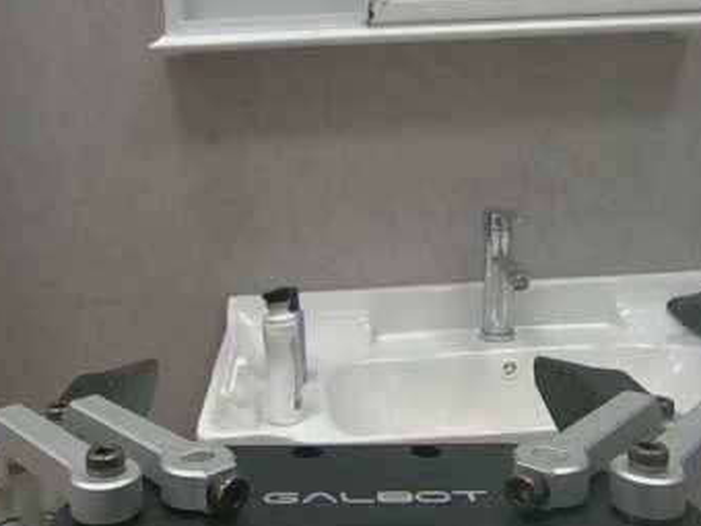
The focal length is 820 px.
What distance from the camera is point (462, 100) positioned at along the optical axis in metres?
1.201

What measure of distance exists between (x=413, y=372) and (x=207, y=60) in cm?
53.6

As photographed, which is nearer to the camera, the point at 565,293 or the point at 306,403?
the point at 306,403

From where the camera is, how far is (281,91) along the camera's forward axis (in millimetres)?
1181

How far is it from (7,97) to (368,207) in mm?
562

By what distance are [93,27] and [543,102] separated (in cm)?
67.6

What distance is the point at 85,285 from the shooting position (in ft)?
4.002

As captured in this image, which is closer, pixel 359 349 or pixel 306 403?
pixel 306 403

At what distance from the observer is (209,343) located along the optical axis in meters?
1.243

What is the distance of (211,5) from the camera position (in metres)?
1.153

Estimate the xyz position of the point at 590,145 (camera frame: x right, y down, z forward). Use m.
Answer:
(0.360, -0.178, 1.228)

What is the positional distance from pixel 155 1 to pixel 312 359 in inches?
22.29

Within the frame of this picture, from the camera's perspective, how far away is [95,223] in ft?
3.946

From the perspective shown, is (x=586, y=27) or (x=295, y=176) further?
(x=295, y=176)

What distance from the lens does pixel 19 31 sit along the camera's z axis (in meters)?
1.144

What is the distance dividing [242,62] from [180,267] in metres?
0.321

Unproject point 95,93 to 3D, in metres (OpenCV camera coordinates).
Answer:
(-0.378, -0.251, 1.167)

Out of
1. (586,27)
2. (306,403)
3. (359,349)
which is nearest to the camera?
(306,403)

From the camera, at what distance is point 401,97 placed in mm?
1195

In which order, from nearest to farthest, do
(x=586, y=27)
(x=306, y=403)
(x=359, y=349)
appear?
1. (x=306, y=403)
2. (x=586, y=27)
3. (x=359, y=349)

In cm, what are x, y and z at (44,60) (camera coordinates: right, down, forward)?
(-45.3, -29.8, 115.3)

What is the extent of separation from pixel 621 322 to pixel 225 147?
2.109 ft

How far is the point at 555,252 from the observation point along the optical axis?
49.51 inches
